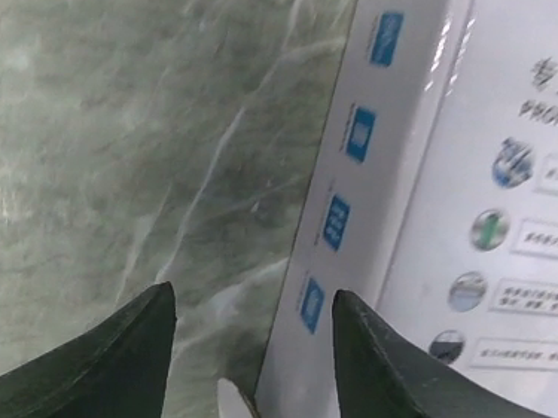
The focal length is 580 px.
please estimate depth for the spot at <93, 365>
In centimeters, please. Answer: 9.1 centimeters
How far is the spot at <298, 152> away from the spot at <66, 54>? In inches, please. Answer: 3.3 inches
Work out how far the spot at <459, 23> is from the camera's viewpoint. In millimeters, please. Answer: 151 millimeters
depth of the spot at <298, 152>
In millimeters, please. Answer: 212 millimeters
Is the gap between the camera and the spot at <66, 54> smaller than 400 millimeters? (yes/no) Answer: yes
